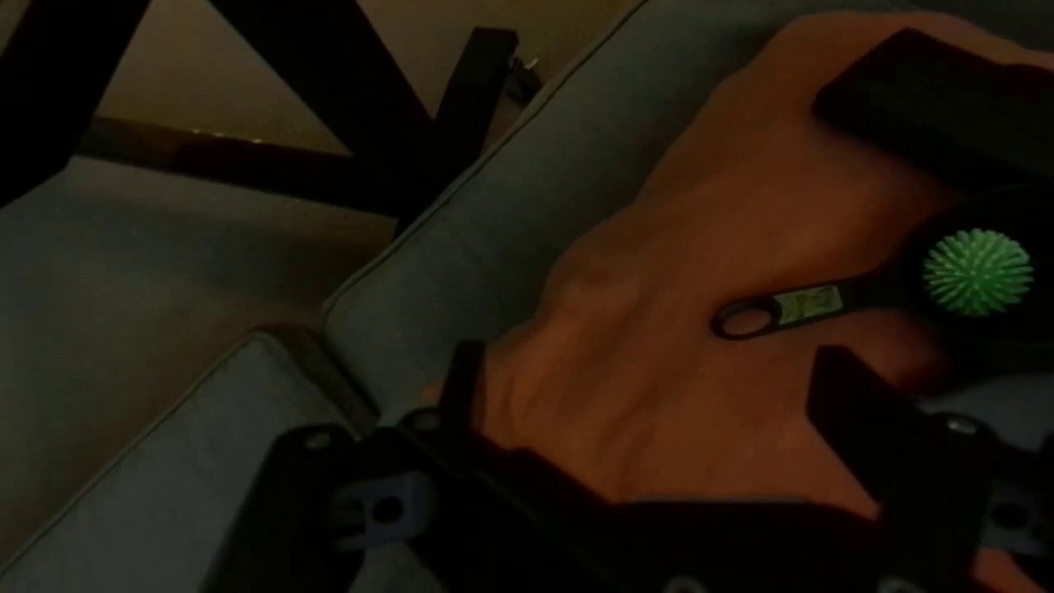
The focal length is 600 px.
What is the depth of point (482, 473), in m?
0.092
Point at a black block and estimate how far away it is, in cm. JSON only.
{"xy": [939, 106], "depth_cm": 28.2}
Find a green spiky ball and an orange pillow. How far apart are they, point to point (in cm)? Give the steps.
Green spiky ball: at (978, 272), depth ~ 25.0 cm
Orange pillow: at (659, 272), depth ~ 32.3 cm
Gap in the image plane ~ 11.7 cm
Depth gap = 32.3 - 25.0 = 7.3 cm
Straight-line distance = sqrt(gap in the image plane**2 + depth gap**2) = sqrt(11.7**2 + 7.3**2) = 13.8 cm
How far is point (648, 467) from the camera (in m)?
0.297
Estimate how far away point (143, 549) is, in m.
0.483
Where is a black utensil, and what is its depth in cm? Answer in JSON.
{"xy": [893, 283], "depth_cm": 25.9}
